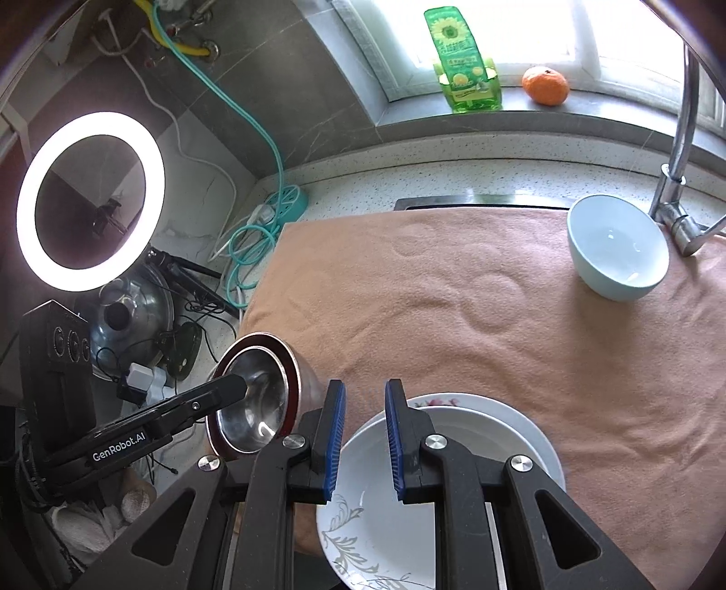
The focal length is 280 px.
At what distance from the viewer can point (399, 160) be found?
45.1cm

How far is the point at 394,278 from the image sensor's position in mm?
315

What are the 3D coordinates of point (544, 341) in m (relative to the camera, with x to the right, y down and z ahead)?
(0.160, 0.024, 0.212)

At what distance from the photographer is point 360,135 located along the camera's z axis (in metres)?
0.43

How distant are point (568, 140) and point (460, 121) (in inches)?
6.91

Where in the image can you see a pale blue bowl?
(617, 247)

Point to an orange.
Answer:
[544,84]

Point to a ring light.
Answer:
(90, 200)

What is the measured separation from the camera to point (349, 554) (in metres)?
0.17

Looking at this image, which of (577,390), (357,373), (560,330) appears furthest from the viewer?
(357,373)

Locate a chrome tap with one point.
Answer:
(680, 149)

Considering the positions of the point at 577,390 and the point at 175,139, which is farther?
the point at 175,139

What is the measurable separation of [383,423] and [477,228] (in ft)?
0.78

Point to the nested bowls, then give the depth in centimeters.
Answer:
(258, 399), 28.4 centimeters

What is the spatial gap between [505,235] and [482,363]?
148 mm

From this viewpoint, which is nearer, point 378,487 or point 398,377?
point 378,487

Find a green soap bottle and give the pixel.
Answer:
(467, 67)

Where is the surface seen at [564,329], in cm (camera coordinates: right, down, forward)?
(18.1, 1.3, 20.7)

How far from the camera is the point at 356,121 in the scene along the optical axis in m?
0.41

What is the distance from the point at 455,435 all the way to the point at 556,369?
0.11 m

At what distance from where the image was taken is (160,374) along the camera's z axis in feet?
1.55

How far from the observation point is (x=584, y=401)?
175 mm

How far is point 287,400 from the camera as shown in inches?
8.95
